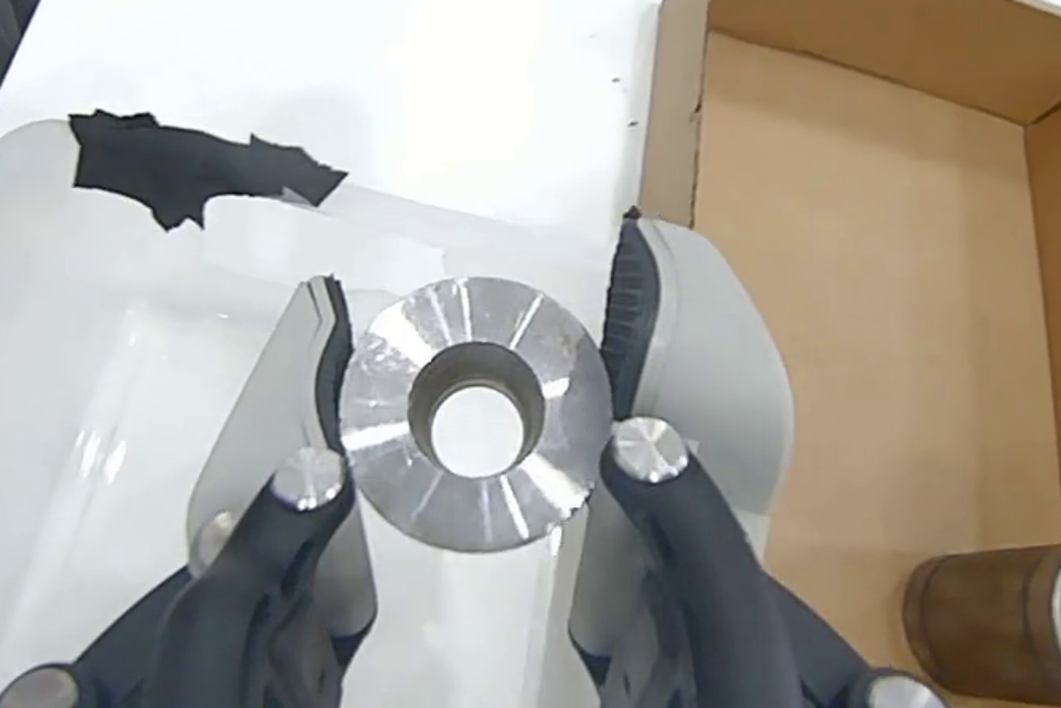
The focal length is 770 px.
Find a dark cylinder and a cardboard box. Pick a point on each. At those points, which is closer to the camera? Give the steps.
Dark cylinder: pixel (1010, 602), depth ≈ 24.0 cm
Cardboard box: pixel (1045, 280), depth ≈ 35.5 cm
Depths: 24.0 < 35.5
Closer: dark cylinder
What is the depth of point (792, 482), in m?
0.297
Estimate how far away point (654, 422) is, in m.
0.092
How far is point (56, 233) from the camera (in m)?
0.221
